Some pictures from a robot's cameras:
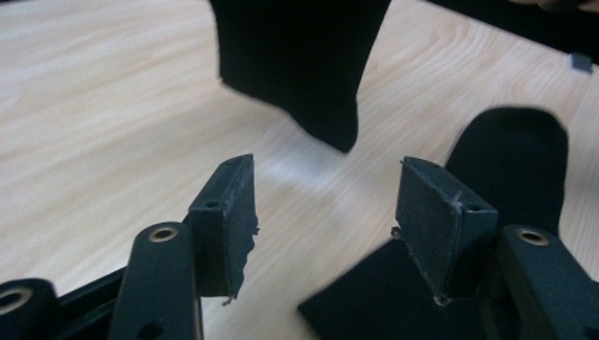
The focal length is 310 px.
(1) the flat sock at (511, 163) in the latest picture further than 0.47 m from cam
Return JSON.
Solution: {"result": false}
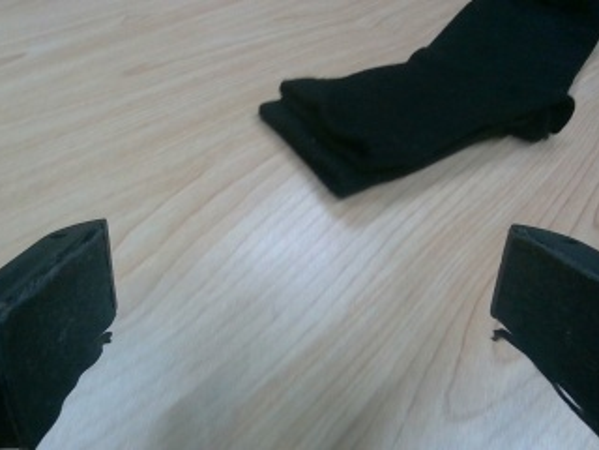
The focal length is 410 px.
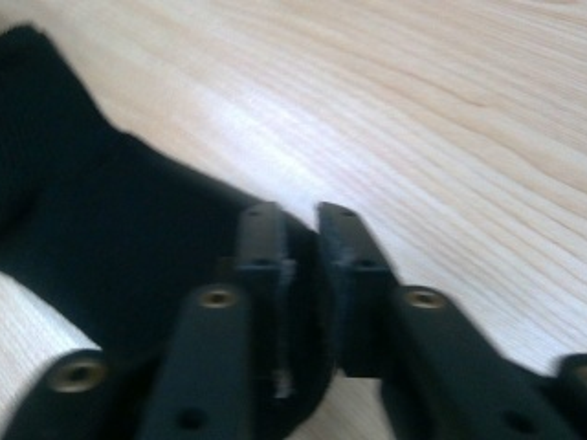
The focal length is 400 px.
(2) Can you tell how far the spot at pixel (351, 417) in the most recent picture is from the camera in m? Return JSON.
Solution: {"result_m": 0.137}
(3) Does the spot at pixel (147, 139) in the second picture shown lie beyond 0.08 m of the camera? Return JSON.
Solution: {"result": true}
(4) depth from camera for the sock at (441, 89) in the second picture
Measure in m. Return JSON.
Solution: {"result_m": 0.223}
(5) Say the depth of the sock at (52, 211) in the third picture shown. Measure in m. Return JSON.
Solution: {"result_m": 0.172}
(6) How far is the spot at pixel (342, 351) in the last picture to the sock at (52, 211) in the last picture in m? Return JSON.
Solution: {"result_m": 0.153}
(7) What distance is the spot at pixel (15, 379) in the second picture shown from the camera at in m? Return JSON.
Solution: {"result_m": 0.057}
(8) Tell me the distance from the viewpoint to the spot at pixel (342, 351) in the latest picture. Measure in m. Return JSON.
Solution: {"result_m": 0.080}
